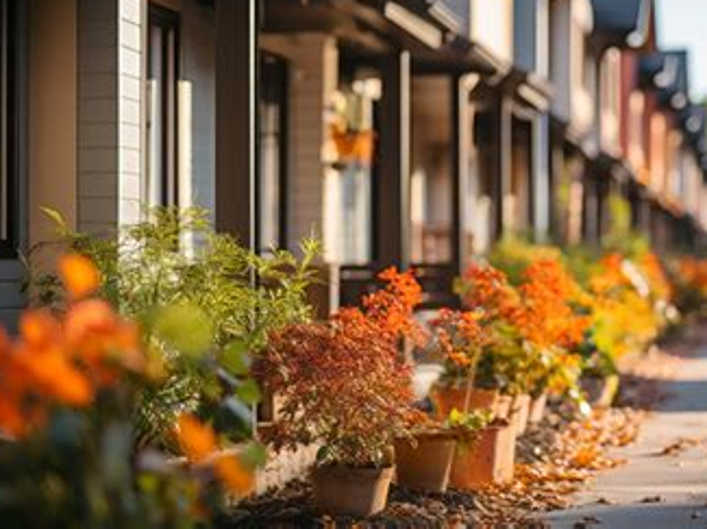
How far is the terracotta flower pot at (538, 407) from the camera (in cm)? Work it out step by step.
Edges: (539, 394), (535, 424)
Physical size ~ 25.3 cm
Apparent size = sqrt((539 - 535)**2 + (424 - 394)**2) = 30 px
Focal length ~ 1630 px
Distance from the camera = focal length * physical size / apparent size = 1630 * 25.3 / 30 = 1374.6 cm
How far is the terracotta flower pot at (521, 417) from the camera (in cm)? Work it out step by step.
Edges: (523, 394), (518, 435)
Physical size ~ 32.0 cm
Apparent size = sqrt((523 - 518)**2 + (435 - 394)**2) = 41 px
Distance from the camera = focal length * physical size / apparent size = 1630 * 32.0 / 41 = 1272.2 cm
